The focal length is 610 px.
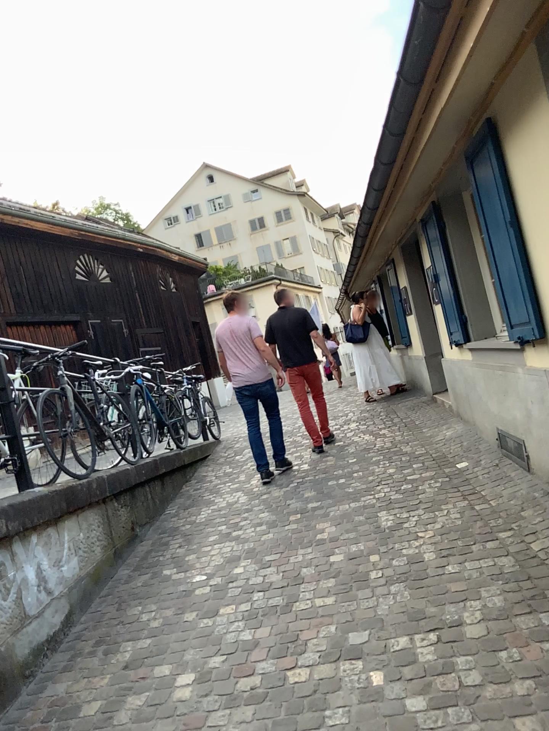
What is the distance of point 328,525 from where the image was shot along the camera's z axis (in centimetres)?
423

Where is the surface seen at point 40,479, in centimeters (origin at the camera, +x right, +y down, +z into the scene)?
(-147, 73, 381)

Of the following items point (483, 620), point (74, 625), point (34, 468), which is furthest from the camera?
point (34, 468)

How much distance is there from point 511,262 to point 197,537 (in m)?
2.93

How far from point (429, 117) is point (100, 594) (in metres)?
3.55

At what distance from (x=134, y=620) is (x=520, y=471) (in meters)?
2.82

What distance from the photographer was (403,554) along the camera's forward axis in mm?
3477

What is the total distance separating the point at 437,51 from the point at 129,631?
337 centimetres

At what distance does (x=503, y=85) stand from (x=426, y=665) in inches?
105

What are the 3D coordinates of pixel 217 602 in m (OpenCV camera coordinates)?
(-0.33, 1.35, 3.43)

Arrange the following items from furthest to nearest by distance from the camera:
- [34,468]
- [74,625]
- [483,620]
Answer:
[34,468] → [74,625] → [483,620]

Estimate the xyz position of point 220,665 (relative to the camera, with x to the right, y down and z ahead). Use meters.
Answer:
(-0.25, 1.39, 2.80)

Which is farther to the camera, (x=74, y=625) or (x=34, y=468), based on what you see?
(x=34, y=468)

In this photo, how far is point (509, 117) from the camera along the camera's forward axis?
301 centimetres

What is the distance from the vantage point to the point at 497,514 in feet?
12.2

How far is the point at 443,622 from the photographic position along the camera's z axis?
2703 millimetres

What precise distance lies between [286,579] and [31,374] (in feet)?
7.16

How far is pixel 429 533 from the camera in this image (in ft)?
12.0

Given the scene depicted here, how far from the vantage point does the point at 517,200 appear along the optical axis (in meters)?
3.20

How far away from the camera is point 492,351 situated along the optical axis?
4.35 meters

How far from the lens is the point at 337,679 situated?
8.20ft

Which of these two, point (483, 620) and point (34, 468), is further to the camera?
point (34, 468)
